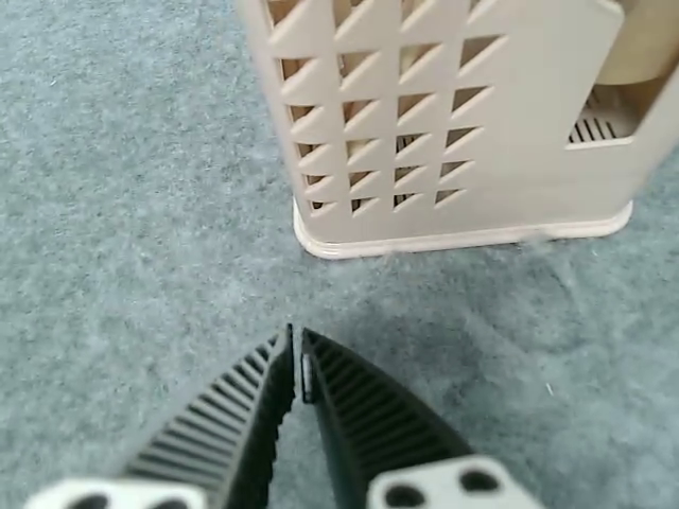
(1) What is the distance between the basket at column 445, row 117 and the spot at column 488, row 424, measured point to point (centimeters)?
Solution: About 9.8 centimeters
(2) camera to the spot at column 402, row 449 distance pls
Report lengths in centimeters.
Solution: About 8.4 centimeters
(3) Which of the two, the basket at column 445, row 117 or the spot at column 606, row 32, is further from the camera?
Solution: The basket at column 445, row 117
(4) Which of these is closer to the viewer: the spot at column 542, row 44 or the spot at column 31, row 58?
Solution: The spot at column 542, row 44
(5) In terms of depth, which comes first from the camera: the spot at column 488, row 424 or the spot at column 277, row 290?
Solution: The spot at column 488, row 424
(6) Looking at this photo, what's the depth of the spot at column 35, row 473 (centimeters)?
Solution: About 16.6 centimeters
